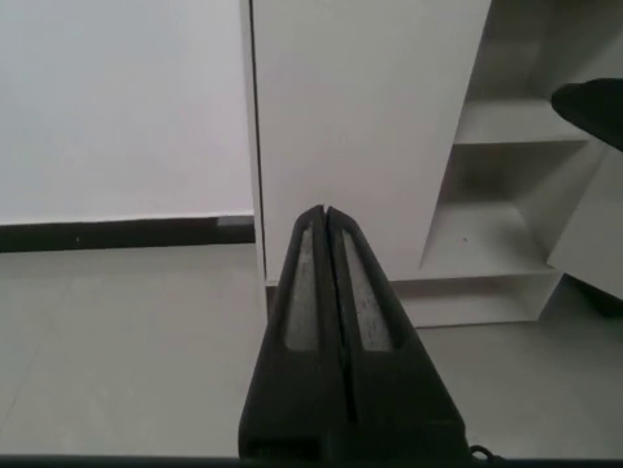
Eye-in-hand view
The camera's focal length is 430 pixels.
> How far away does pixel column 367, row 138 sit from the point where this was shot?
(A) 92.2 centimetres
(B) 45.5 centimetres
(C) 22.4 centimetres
B
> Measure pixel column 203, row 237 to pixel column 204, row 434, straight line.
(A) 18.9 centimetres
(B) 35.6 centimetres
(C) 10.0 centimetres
B
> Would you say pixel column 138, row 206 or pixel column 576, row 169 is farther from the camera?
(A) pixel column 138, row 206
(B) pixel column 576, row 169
A
